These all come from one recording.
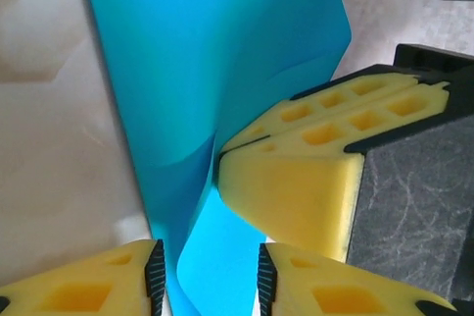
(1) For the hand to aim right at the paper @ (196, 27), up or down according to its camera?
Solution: up
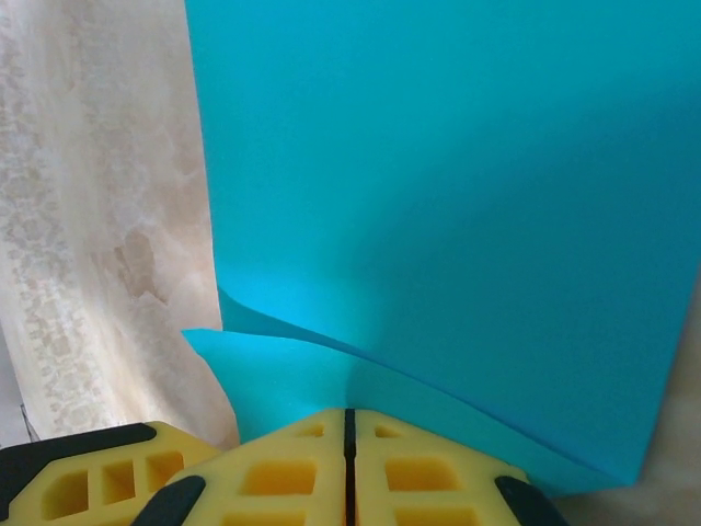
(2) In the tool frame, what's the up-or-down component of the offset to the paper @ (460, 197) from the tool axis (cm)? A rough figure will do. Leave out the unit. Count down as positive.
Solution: -5
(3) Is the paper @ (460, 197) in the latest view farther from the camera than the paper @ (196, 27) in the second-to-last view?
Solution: no
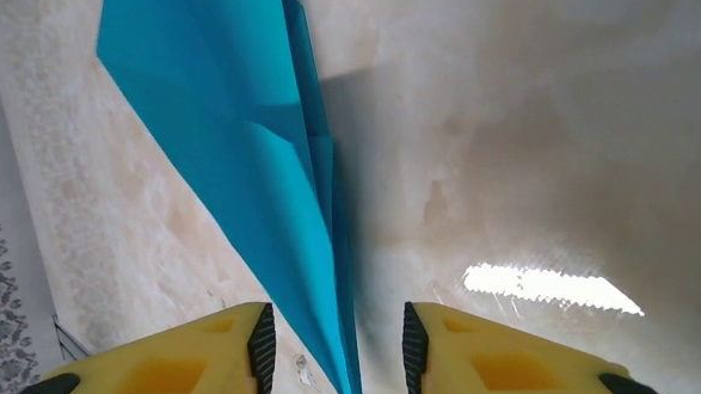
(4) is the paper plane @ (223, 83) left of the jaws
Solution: yes
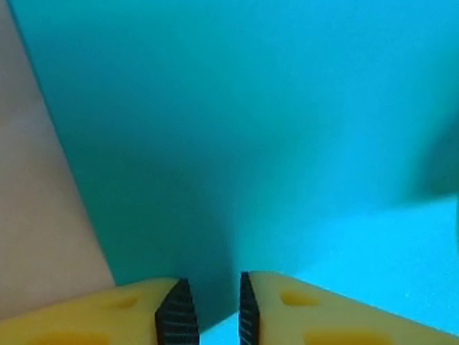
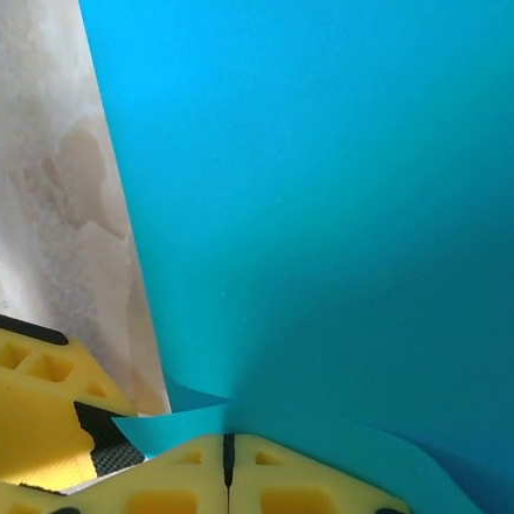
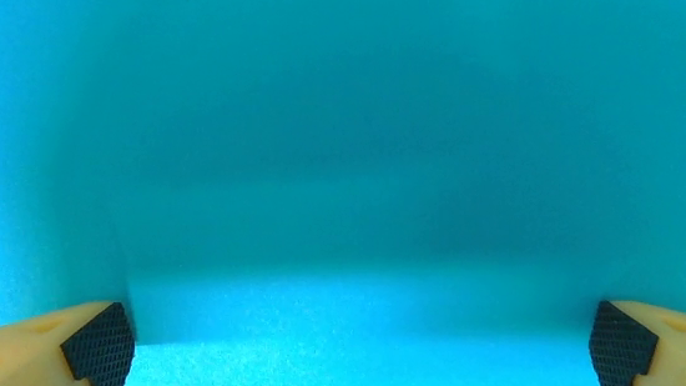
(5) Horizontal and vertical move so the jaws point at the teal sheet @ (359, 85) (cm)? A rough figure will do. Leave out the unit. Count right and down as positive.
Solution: [0, -5]
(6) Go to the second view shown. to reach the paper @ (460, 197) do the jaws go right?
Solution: yes
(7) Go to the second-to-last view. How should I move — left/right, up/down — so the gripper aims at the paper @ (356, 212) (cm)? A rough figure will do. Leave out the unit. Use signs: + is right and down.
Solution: [2, -6]
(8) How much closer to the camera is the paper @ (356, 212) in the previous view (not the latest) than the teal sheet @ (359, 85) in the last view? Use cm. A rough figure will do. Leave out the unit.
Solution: 2
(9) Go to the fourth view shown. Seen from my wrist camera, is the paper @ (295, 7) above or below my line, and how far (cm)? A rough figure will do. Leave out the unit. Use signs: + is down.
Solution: -5
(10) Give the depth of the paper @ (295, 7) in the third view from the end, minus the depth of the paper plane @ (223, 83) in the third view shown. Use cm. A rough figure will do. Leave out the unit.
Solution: -7
